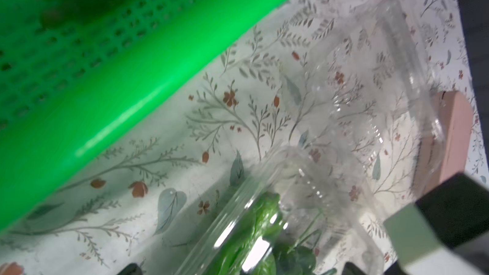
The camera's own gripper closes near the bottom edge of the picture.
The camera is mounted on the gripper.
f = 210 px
Along the gripper's forward direction, how far do the fingertips have left to the container at (x=303, y=236)? Round it.
=> 3 inches
Please say if the container at (x=303, y=236) is on the left or right of the tool.
=> right
